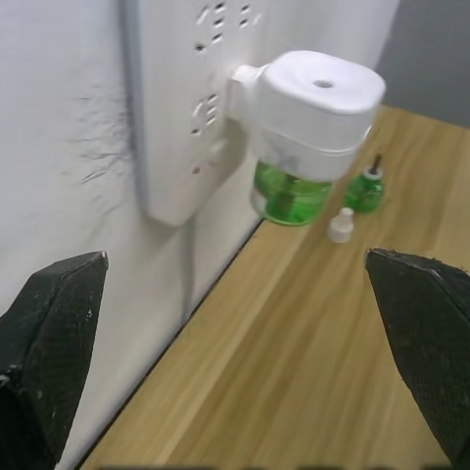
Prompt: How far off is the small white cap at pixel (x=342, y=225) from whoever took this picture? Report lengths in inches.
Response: about 17.3 inches

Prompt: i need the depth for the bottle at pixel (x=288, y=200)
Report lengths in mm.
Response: about 209 millimeters

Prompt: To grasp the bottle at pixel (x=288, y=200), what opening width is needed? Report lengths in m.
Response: about 0.040 meters

